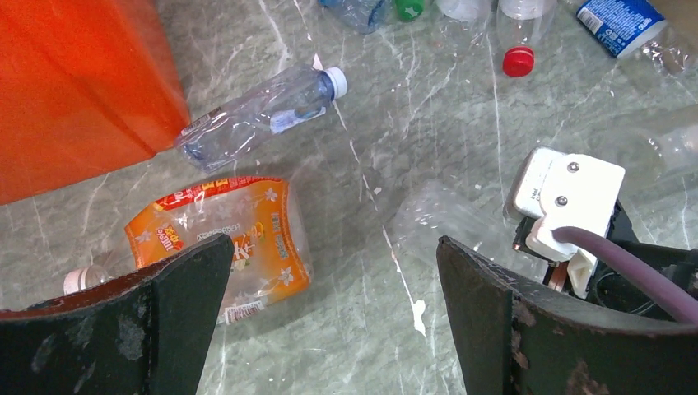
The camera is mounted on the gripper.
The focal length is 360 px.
In the unaltered camera image, is the bottle @ (289, 99) to the left or right of the gripper?
Answer:
Left
Should I tell a person facing the camera to turn to their right from the bottle @ (289, 99) to find the red cap @ (519, 58)?
Answer:
No
If the red cap @ (519, 58) were slid sideways to the nearer side edge of the photo, which edge would it reach, right or left?
Answer:
Right
